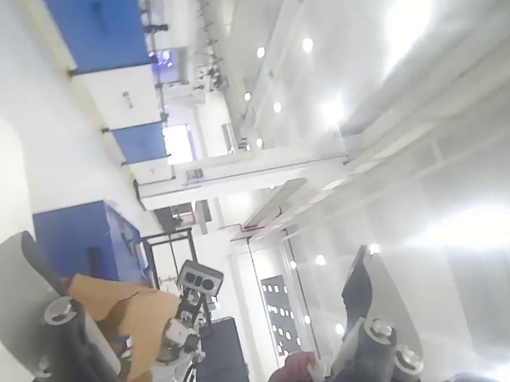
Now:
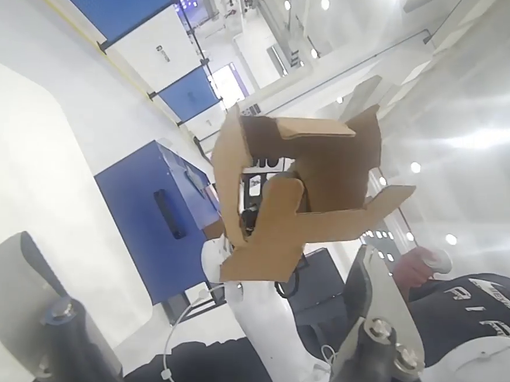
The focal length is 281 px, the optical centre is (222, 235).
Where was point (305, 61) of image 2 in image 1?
[251, 146]
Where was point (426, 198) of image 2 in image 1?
[325, 289]
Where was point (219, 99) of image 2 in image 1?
[168, 154]
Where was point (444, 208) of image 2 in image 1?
[337, 300]
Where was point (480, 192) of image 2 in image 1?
hidden
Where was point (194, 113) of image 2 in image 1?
[141, 159]
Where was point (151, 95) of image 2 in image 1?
[104, 130]
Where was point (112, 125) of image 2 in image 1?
[55, 148]
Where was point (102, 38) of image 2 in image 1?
[73, 65]
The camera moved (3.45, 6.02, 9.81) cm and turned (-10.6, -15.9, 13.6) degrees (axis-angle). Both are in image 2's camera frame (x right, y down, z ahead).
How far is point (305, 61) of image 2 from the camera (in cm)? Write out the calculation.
Match in image 1: (251, 146)
Lens distortion: small
Corrected for the turn = (251, 146) rotated by (10.6, 15.9, -13.6) degrees = (307, 62)
Parallax in x = 307 - 305 = 2 px, too small to triangulate
Depth by eye: about 598.9 cm
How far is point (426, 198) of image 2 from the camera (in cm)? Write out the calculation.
Match in image 1: (325, 289)
Lens distortion: too large to triangulate
Depth by eye: about 637.7 cm
